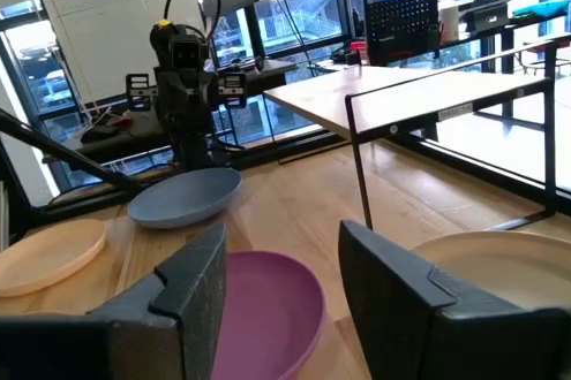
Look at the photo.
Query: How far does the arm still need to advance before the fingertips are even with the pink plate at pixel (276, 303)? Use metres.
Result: That'd be 0.198 m.
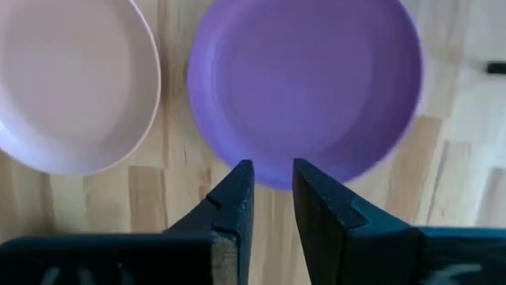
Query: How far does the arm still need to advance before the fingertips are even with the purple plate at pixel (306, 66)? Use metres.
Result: That'd be 0.171 m.
